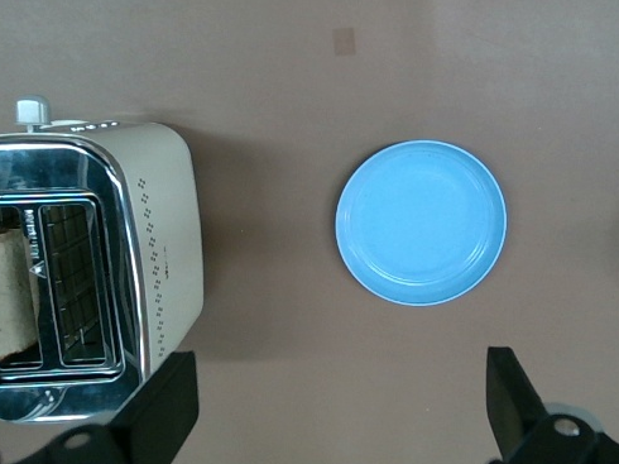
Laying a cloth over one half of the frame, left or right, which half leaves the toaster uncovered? right
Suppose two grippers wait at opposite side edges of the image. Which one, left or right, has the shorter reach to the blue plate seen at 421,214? right
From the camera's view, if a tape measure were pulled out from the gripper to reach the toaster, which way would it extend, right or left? left
